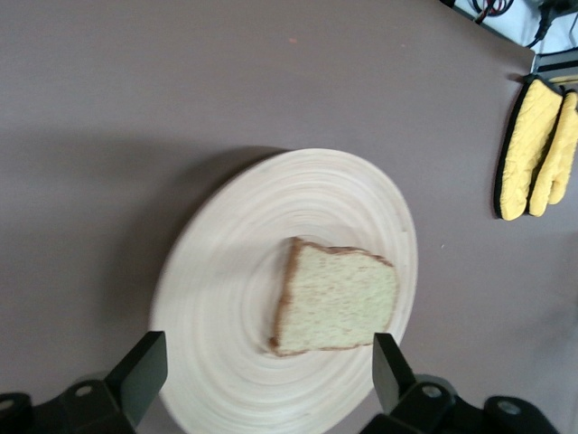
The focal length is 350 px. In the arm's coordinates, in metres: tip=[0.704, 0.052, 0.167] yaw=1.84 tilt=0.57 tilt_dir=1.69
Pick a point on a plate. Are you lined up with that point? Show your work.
Plate: pixel (226, 298)
Going straight down, the gripper lands at: (187, 277)
Gap right in the image ≈ 0.037 m
Gap up in the image ≈ -0.031 m
Image right, in the arm's axes = (cos(yaw), sin(yaw)) = (cos(1.84), sin(1.84)) = (-0.266, 0.964)
Image up, in the arm's axes = (-sin(yaw), cos(yaw)) = (-0.964, -0.266)
Move = gap right · image right + gap up · image up = 0.037 · (-0.266, 0.964) + (-0.031) · (-0.964, -0.266) = (0.020, 0.044) m
New position = tip + move = (0.704, 0.052) + (0.020, 0.044) = (0.724, 0.096) m
Distance to move = √(0.020² + 0.044²) = 0.048 m
Lined up (within 0.02 m)? 0.048 ≥ 0.02, so no
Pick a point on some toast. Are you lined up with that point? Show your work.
Toast: pixel (336, 298)
Going straight down, the gripper lands at: (187, 277)
Gap right in the image ≈ 0.153 m
Gap up in the image ≈ -0.054 m
Image right, in the arm's axes = (cos(yaw), sin(yaw)) = (cos(1.84), sin(1.84)) = (-0.266, 0.964)
Image up, in the arm's axes = (-sin(yaw), cos(yaw)) = (-0.964, -0.266)
Move = gap right · image right + gap up · image up = 0.153 · (-0.266, 0.964) + (-0.054) · (-0.964, -0.266) = (0.011, 0.162) m
New position = tip + move = (0.704, 0.052) + (0.011, 0.162) = (0.715, 0.214) m
Distance to move = √(0.011² + 0.162²) = 0.162 m
Lined up (within 0.02 m)? 0.162 ≥ 0.02, so no
